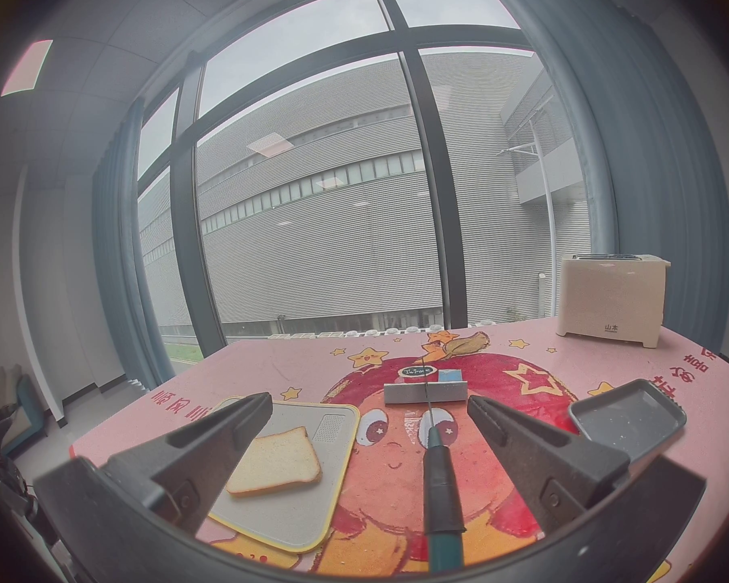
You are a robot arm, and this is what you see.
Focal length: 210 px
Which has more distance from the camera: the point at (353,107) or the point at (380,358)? The point at (353,107)
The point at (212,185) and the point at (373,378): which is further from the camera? The point at (212,185)
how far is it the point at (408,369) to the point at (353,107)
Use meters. 1.078 meters
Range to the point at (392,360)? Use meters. 0.383 meters
